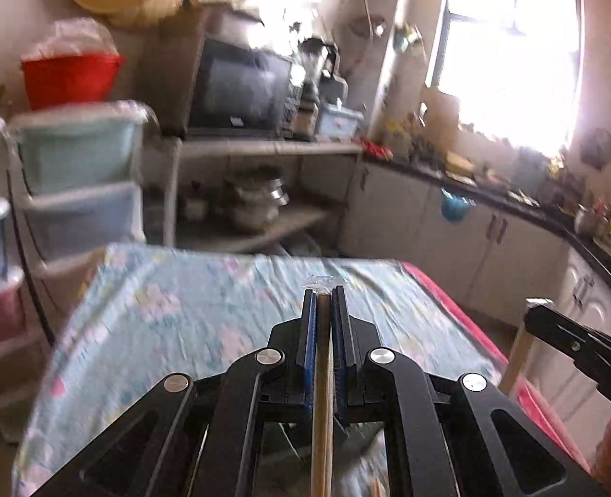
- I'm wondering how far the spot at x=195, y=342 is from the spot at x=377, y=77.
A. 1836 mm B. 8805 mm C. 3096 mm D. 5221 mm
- A. 1836 mm
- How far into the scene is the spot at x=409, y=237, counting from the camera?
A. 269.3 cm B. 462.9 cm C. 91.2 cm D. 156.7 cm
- D. 156.7 cm
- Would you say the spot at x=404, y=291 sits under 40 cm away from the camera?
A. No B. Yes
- A. No
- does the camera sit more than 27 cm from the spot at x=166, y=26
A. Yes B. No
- A. Yes
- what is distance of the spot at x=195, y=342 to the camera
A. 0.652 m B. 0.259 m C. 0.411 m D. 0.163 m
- C. 0.411 m
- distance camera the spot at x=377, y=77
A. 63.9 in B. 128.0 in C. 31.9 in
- A. 63.9 in
